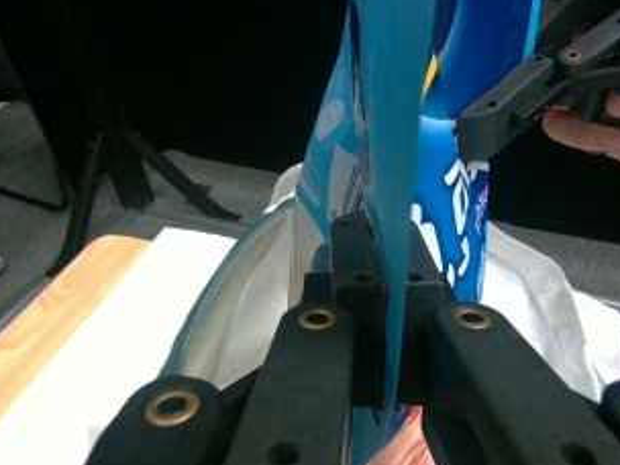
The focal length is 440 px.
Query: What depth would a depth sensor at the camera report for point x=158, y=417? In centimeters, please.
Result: It's 5.6 centimetres away.
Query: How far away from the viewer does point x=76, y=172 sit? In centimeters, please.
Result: The camera is 137.0 centimetres from point x=76, y=172.
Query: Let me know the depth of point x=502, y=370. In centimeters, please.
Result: I'd estimate 6.1 centimetres.
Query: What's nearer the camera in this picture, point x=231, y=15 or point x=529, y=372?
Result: The closer one is point x=529, y=372.
